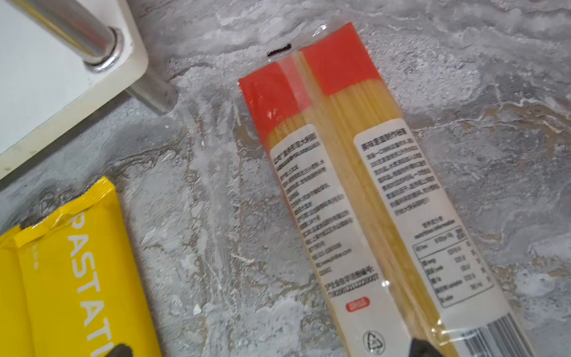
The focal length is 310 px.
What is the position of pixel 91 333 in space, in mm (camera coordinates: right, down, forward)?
(-128, 95, 198)

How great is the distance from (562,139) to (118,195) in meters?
0.31

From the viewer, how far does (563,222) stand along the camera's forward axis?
0.18 metres

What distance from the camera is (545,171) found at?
0.620 feet

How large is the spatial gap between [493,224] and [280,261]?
129mm

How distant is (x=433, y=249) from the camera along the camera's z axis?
16.4cm

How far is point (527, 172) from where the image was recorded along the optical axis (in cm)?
19.1

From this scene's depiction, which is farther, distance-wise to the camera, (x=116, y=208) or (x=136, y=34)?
(x=116, y=208)

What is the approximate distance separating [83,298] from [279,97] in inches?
7.23

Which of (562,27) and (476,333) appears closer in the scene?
(476,333)

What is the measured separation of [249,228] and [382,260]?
93mm

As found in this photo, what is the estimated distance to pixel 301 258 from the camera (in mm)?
206

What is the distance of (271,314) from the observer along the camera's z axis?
0.661 ft

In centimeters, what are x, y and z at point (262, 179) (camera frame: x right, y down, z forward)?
(-1.8, 0.1, 22.7)

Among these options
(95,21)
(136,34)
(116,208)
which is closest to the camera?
(95,21)

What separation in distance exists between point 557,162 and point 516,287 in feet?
0.23

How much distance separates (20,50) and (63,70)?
5.2 cm

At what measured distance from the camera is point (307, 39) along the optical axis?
0.811ft

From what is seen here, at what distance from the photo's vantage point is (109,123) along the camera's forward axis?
271 millimetres

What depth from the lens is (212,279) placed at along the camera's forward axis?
216 millimetres

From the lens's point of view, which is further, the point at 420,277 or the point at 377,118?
the point at 377,118

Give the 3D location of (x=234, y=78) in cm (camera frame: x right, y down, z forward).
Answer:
(-4.2, -7.5, 25.3)

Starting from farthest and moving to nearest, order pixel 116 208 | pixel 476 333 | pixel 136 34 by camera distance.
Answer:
1. pixel 116 208
2. pixel 136 34
3. pixel 476 333
